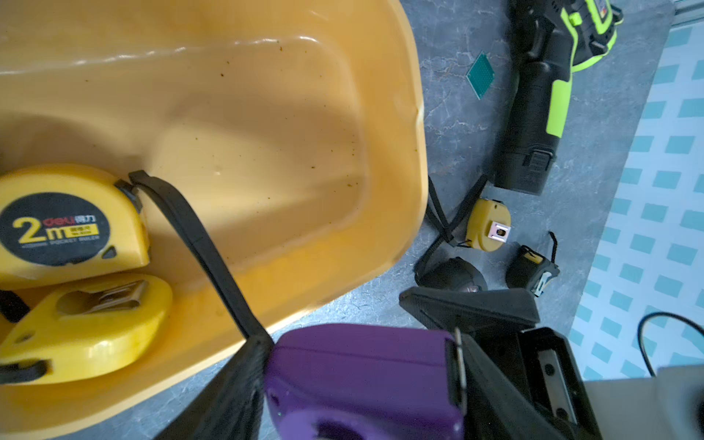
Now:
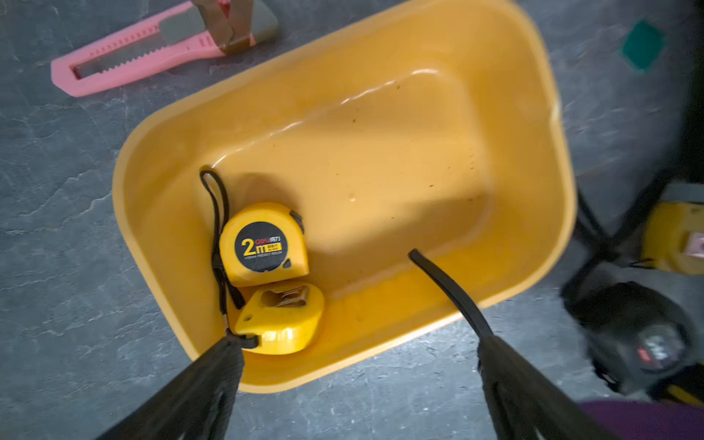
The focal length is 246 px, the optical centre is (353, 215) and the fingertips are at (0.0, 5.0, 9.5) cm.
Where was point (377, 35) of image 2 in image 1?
out of view
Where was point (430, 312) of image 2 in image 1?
[304, 297]
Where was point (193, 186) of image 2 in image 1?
out of view
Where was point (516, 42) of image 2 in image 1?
[394, 36]
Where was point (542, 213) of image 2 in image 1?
[404, 202]
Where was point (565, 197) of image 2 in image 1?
[421, 189]
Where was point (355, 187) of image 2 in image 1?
[221, 158]
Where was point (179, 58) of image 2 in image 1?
out of view
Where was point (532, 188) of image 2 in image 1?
[400, 179]
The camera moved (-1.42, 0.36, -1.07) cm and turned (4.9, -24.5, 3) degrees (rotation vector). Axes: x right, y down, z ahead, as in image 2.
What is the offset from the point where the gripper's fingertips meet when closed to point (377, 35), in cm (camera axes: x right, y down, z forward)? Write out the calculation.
Same point in image 1: out of view, so can't triangulate
Depth ≈ 13.6 cm
Right of the camera ≈ 1.3 cm
Down from the camera ≈ -9.3 cm
Offset = (right, down, depth) - fingertips = (1.3, -9.3, 13.6) - (0.0, 5.0, 9.5) = (1.3, -14.3, 4.1) cm
Is that point where the fingertips would close? no
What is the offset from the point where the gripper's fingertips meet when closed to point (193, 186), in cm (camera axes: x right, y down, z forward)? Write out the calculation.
Same point in image 1: out of view, so can't triangulate
Depth ≈ 18.8 cm
Right of the camera ≈ -12.3 cm
Down from the camera ≈ -2.0 cm
Offset = (right, down, depth) - fingertips = (-12.3, -2.0, 18.8) - (0.0, 5.0, 9.5) = (-12.3, -7.0, 9.3) cm
Is that point where the fingertips would close? no
